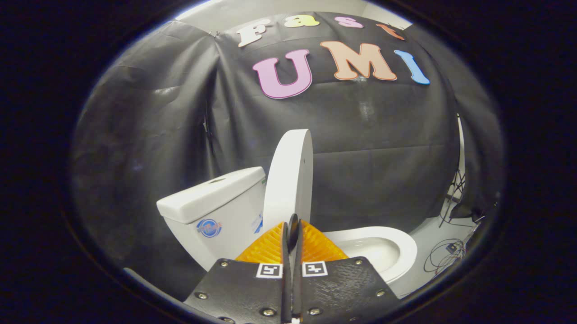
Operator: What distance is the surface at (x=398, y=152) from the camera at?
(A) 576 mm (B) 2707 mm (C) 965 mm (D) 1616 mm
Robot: (A) 576 mm
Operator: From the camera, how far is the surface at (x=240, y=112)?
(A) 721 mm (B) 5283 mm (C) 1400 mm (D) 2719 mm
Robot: (A) 721 mm
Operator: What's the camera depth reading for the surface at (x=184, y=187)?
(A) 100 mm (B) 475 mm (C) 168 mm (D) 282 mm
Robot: (B) 475 mm
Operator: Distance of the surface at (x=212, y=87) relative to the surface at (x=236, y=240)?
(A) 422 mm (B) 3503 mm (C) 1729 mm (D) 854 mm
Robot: (D) 854 mm
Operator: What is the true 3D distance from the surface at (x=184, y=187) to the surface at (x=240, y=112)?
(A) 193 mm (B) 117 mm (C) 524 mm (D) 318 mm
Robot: (C) 524 mm
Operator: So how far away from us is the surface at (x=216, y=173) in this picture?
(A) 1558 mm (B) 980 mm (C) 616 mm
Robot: (C) 616 mm
